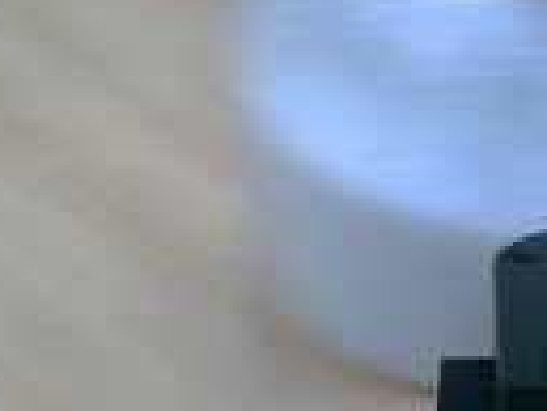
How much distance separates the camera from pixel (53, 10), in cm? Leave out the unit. 24.0
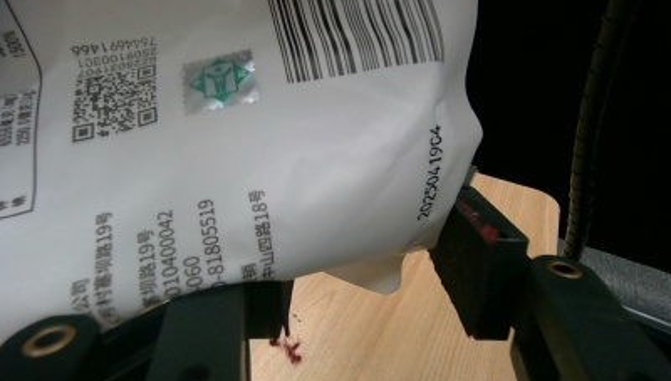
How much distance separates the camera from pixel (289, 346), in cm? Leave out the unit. 21.1
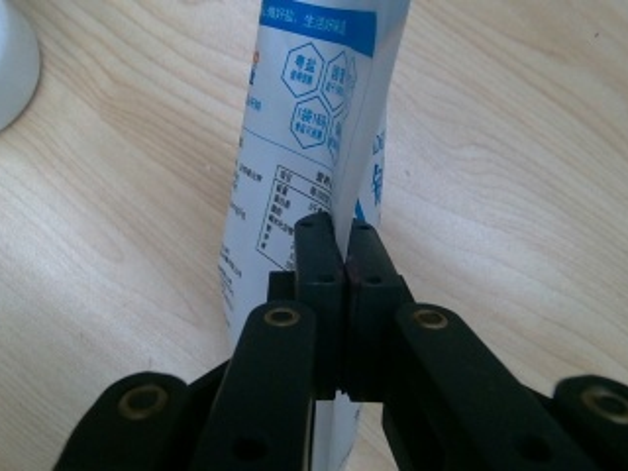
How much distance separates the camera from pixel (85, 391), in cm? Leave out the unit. 19.7
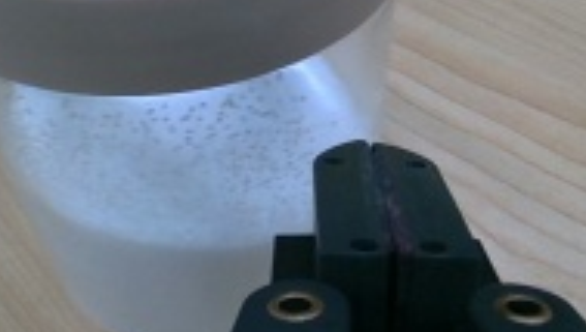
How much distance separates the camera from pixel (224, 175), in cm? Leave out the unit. 10.6
